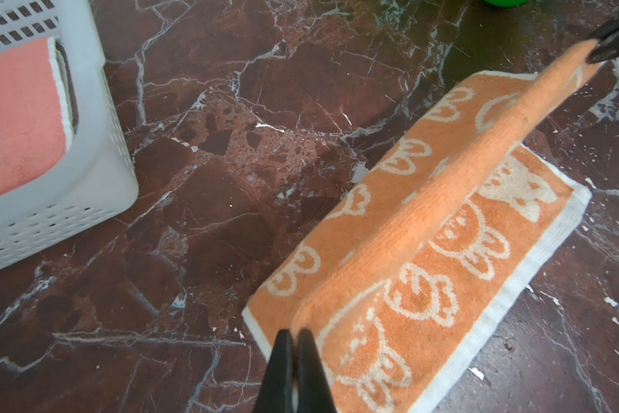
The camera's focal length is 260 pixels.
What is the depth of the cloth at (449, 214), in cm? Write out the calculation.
True size ≈ 13.7 cm
Edges: (383, 157), (527, 283)
Size in the image = √((527 − 383)² + (283 − 157)²) = 191 px
Distance = focal length × true size / size in the image = 260 × 13.7 / 191 = 18.6 cm
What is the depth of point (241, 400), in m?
0.180
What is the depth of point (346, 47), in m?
0.273
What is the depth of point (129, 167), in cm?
20.0
